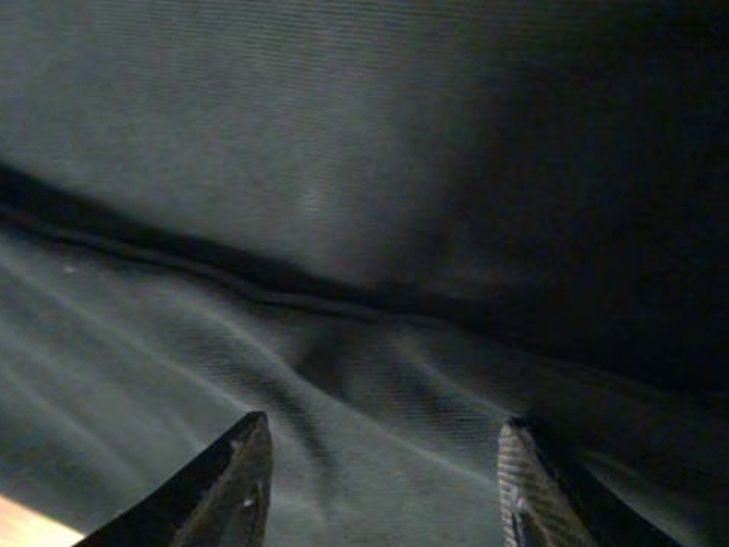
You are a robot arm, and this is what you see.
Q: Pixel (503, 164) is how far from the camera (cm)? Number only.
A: 8.5
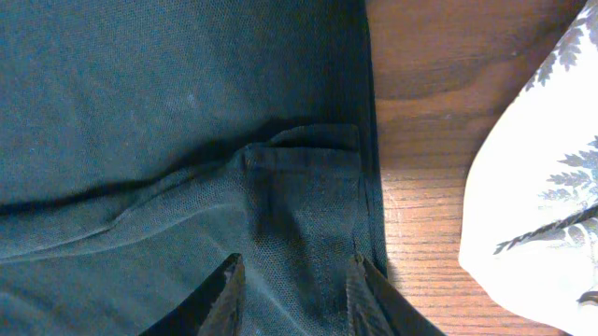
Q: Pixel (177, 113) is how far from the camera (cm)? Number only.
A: 13.2
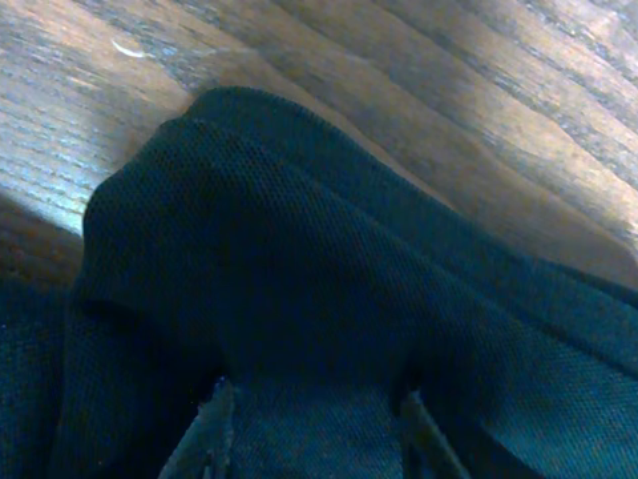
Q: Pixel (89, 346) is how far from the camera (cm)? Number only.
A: 9.8
